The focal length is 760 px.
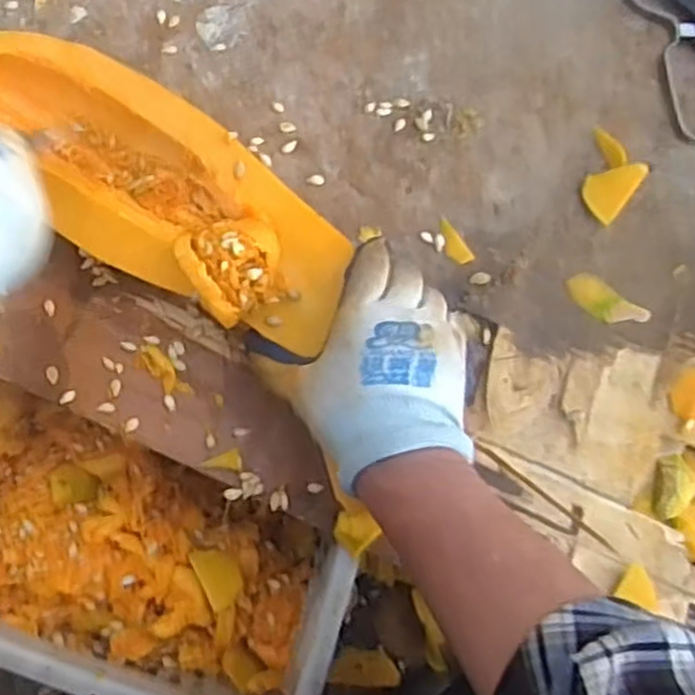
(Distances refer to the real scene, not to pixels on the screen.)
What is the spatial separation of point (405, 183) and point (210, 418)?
229mm

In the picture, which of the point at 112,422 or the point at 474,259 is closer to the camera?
the point at 112,422

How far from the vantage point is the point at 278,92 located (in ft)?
1.888

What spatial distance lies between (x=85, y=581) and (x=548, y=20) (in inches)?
22.16

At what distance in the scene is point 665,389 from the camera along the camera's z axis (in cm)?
58.4

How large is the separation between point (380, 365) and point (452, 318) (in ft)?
0.225

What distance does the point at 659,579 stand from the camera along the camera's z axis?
0.562 metres

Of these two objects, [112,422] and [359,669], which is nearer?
[112,422]

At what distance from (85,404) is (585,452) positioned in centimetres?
34.4

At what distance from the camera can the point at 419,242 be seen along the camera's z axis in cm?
57.5

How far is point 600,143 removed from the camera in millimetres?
607

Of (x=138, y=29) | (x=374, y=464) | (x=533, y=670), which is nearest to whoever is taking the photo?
(x=533, y=670)

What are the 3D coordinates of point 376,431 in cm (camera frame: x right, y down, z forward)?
(1.5, 4.6, 44.1)

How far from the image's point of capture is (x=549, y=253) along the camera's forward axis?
23.12 inches

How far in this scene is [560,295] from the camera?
0.582 meters

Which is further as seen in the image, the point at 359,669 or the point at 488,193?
the point at 359,669

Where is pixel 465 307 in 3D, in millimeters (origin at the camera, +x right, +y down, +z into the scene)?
(82, -31, 564)

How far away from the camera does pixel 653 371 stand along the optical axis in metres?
0.585

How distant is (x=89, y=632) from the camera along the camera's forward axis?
554mm

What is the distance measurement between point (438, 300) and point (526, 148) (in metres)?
0.186

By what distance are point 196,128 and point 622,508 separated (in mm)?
383

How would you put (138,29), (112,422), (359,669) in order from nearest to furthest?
(112,422)
(138,29)
(359,669)

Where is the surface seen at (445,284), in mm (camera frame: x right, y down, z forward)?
(69, -48, 569)
